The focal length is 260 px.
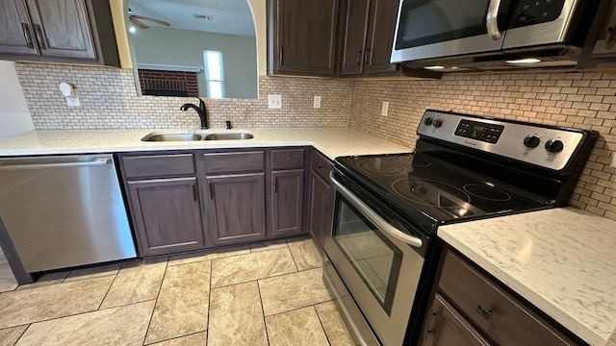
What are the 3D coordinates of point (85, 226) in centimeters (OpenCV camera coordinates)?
(-145, 35, 167)

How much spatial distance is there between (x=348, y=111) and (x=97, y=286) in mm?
2437

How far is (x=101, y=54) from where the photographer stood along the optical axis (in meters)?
1.67

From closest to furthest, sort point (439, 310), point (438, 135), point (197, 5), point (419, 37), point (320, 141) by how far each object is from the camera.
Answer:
point (439, 310)
point (419, 37)
point (438, 135)
point (320, 141)
point (197, 5)

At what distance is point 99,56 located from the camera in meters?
1.67

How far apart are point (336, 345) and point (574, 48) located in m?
1.56

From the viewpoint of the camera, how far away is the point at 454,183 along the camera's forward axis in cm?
118

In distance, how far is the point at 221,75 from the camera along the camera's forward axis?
5.03 m

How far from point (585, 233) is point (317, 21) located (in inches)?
75.9

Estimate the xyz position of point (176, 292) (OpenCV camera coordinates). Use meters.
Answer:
(-0.85, 0.78, 1.67)

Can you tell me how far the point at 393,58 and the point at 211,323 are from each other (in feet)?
5.84

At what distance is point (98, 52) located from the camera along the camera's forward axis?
1.66 m

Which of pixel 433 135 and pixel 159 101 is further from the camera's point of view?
pixel 159 101

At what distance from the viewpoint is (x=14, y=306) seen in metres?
1.53

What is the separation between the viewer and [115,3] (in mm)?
1804

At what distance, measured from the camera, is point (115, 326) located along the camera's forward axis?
1.43 m

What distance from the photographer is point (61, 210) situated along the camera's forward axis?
1.60 metres

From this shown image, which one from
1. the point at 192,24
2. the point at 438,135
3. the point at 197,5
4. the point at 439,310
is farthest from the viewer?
the point at 192,24

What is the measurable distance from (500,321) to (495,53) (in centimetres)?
84

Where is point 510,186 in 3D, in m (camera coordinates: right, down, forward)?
(0.87, 0.06, 1.10)

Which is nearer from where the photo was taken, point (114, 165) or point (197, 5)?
point (114, 165)

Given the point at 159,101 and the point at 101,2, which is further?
the point at 159,101

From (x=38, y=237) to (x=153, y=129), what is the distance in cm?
101
